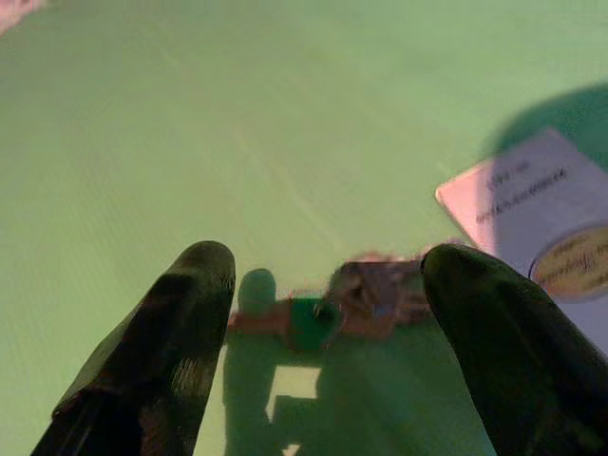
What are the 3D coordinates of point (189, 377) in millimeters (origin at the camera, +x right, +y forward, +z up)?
(-21, 70, -27)

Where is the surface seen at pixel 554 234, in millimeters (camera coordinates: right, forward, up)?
(76, 119, -1)

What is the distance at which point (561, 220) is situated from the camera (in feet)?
0.396

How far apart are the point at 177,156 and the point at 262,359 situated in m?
0.097

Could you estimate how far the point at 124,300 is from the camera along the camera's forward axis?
0.457ft

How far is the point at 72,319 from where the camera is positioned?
0.140 meters

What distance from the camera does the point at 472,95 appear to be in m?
0.152

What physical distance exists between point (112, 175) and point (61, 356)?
0.077m

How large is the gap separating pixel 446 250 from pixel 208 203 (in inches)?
3.74

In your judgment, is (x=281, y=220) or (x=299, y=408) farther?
(x=281, y=220)

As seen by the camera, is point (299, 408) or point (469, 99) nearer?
point (299, 408)

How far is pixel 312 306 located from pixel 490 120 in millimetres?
97

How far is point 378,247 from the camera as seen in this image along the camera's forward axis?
0.130 m

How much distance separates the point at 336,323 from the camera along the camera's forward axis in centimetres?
12.0

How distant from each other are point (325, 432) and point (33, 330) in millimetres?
112

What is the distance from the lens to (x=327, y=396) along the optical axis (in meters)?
0.113

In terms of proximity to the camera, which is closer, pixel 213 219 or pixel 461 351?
pixel 461 351

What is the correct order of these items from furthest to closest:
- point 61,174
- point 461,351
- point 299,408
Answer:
point 61,174 → point 299,408 → point 461,351

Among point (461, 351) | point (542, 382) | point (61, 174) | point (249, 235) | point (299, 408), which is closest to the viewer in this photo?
point (542, 382)

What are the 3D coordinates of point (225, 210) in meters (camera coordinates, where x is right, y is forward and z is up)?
(-0.032, 0.150, 0.008)

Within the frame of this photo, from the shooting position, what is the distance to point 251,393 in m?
0.118

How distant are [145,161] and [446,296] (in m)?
0.139

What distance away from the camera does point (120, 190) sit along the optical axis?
165mm
